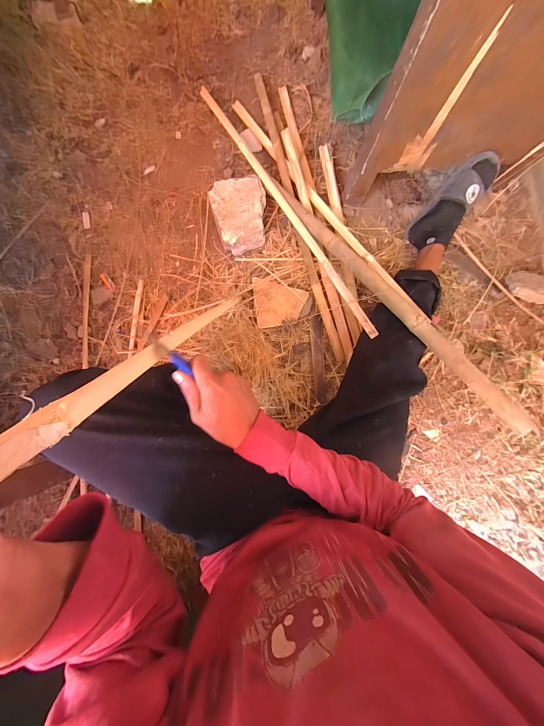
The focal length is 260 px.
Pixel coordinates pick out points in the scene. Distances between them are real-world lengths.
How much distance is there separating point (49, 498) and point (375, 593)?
896 mm

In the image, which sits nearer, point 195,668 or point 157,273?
point 195,668

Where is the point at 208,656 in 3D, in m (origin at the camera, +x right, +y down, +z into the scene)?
(-0.057, 0.264, 0.236)

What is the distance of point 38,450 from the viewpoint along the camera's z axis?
163 mm

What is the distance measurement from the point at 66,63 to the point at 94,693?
1561mm

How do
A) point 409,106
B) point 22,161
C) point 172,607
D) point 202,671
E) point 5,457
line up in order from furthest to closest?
1. point 22,161
2. point 409,106
3. point 172,607
4. point 202,671
5. point 5,457

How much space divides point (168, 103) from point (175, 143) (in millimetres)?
153

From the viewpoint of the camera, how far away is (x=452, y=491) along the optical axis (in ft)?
2.424

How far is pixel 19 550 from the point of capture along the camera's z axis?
0.133 metres

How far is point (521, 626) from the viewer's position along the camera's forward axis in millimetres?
176

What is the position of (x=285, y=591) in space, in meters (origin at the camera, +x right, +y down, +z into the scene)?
(0.014, 0.229, 0.262)

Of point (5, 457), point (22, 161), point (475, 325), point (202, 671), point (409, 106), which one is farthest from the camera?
point (22, 161)

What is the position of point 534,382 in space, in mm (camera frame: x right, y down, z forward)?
(769, 58, 766)

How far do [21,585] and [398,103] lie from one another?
0.830 metres

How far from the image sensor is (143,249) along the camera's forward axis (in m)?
0.849

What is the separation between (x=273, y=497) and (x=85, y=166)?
1.176 meters

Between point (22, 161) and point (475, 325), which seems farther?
point (22, 161)

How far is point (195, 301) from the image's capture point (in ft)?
2.649

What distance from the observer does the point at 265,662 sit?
0.672 ft

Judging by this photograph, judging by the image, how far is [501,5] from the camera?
407 mm

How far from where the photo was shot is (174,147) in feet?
2.906

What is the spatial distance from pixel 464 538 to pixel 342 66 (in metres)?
1.009

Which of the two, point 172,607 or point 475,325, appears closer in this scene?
point 172,607
